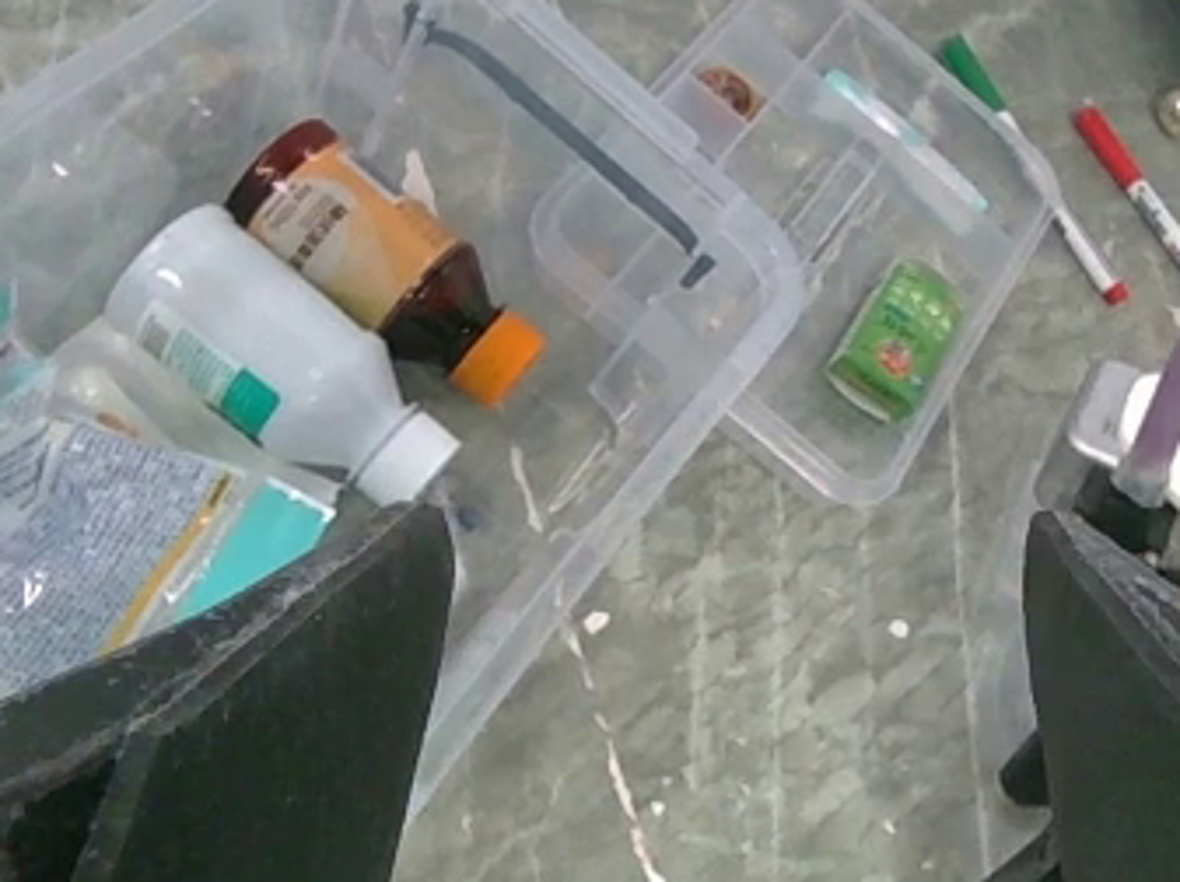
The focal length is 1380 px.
The real-world distance between the white bottle at x=211, y=306 and the brown bottle at x=351, y=236 is approximately 5 centimetres.
The estimated width of the white bottle at x=211, y=306 is 4 centimetres.
The width of the brown bottle at x=351, y=236 is 4 centimetres.
Along its longest axis, the white bottle at x=211, y=306 measures 10 centimetres.
The longest measurement of the brown bottle at x=351, y=236 is around 10 centimetres.
The distance between the camera and the white bottle at x=211, y=306 comes out to 37 centimetres.
